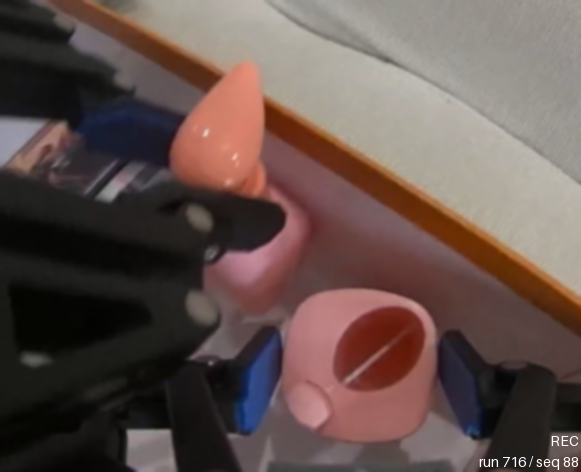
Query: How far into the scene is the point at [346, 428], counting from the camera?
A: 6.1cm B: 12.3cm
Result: B
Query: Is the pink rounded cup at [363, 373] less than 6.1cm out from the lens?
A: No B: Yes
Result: A
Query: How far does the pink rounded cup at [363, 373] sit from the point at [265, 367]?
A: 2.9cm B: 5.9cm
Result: A
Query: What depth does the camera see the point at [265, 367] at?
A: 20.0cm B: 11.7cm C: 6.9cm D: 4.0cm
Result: B
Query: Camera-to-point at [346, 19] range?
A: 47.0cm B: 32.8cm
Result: B
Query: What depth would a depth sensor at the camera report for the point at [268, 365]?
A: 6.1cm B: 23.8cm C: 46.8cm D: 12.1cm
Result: D
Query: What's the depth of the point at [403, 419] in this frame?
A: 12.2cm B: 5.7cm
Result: A
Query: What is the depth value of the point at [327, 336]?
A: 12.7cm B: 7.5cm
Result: A
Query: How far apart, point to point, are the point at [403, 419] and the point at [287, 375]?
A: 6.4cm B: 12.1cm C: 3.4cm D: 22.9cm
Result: C
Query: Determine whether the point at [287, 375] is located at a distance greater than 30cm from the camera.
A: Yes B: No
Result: B
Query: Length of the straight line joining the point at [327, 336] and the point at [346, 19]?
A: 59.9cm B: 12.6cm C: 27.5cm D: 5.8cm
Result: C
